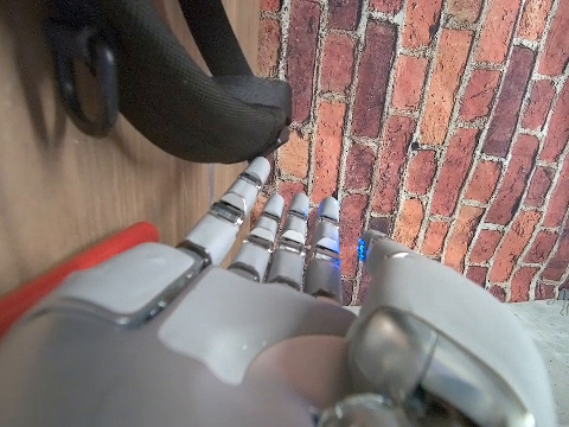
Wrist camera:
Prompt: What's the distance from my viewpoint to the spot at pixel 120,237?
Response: 5.2 in

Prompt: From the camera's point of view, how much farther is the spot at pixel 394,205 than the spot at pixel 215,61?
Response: 15.9 in

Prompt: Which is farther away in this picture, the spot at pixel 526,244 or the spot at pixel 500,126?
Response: The spot at pixel 526,244

